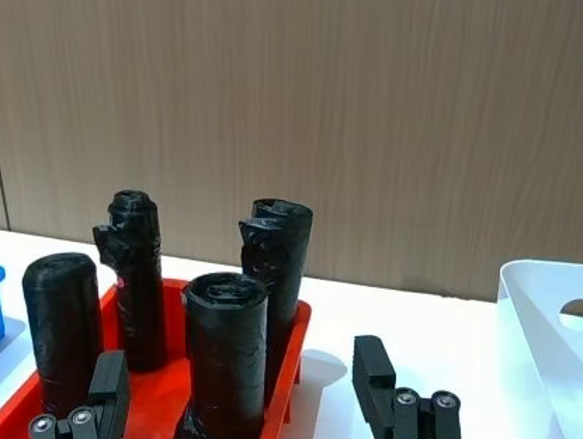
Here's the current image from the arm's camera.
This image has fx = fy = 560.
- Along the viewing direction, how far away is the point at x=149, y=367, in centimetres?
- About 48.5cm.
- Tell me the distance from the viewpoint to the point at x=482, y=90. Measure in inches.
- Depth: 21.2in.
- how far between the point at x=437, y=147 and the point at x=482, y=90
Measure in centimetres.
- Estimated: 6.8cm.
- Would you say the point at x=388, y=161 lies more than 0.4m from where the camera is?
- yes
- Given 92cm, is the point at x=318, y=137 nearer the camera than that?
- yes
